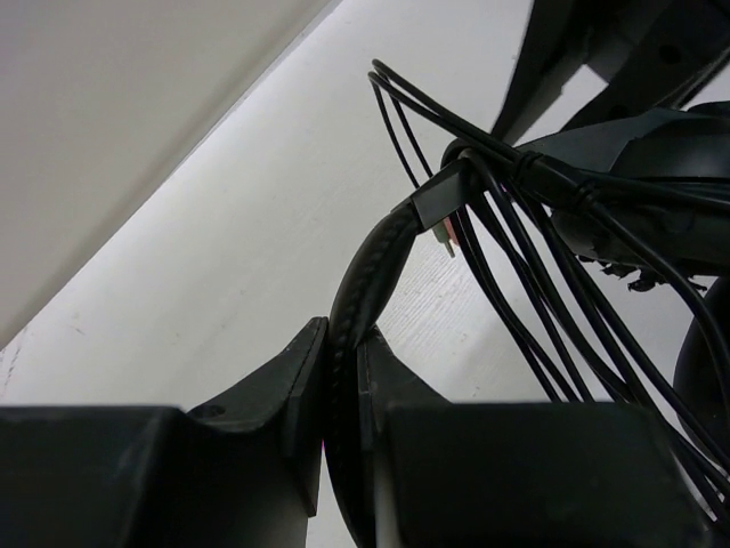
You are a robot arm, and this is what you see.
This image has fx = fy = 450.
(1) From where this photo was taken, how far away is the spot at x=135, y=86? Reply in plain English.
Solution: The spot at x=135, y=86 lies at roughly 508 millimetres from the camera.
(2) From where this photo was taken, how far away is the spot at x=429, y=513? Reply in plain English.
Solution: The spot at x=429, y=513 lies at roughly 35 millimetres from the camera.
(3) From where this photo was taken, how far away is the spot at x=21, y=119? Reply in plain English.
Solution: The spot at x=21, y=119 lies at roughly 434 millimetres from the camera.
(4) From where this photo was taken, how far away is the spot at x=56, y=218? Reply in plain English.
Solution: The spot at x=56, y=218 lies at roughly 524 millimetres from the camera.
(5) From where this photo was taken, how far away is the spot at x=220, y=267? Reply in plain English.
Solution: The spot at x=220, y=267 lies at roughly 551 millimetres from the camera.
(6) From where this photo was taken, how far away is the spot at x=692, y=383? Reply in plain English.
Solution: The spot at x=692, y=383 lies at roughly 164 millimetres from the camera.
